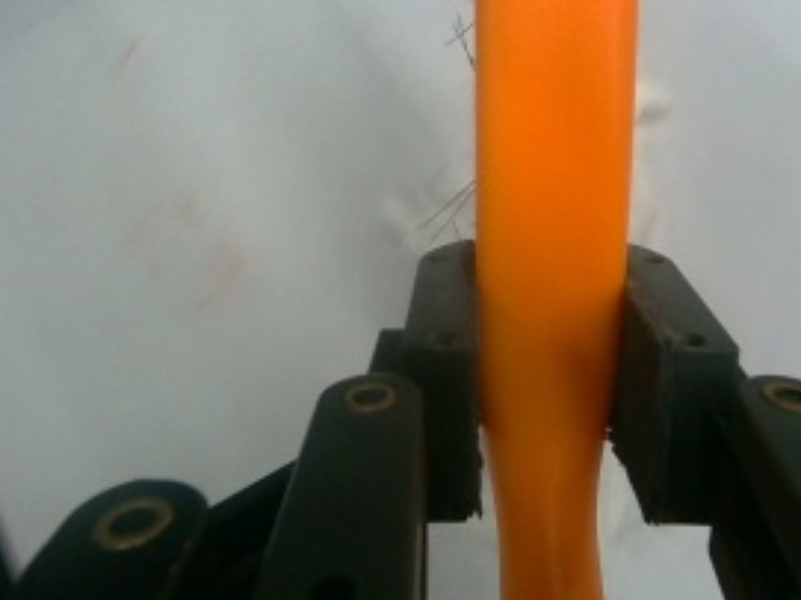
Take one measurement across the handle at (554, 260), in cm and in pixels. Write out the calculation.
Physical size ≈ 2.1 cm
Edge pixels: (477, 260), (625, 260)
Apparent size = 625 − 477 = 148 px
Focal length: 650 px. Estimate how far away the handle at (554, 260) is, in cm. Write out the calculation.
Distance = focal length × physical size / apparent size = 650 × 2.1 / 148 = 9.2 cm
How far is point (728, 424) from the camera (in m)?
0.074
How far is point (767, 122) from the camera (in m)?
0.245
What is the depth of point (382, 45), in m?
0.263
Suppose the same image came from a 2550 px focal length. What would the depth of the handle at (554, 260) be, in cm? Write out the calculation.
Distance = focal length × physical size / apparent size = 2550 × 2.1 / 148 = 36.2 cm
